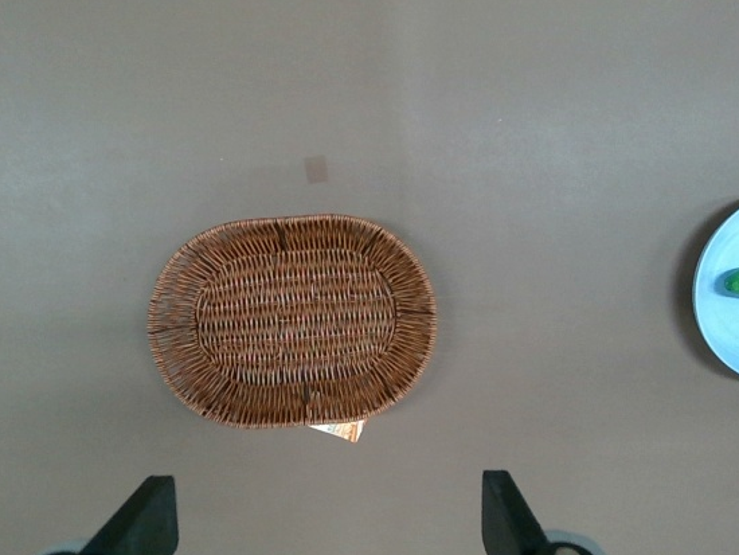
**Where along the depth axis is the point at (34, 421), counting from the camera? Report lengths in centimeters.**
Estimated at 58.0cm.

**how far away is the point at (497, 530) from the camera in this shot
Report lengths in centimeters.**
Roughly 12.0cm.

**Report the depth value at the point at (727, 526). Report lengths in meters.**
Roughly 0.626m.

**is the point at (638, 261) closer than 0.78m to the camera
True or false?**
True.

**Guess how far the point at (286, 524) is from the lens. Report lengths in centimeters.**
60.7cm, roughly.

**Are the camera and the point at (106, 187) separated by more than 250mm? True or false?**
True.

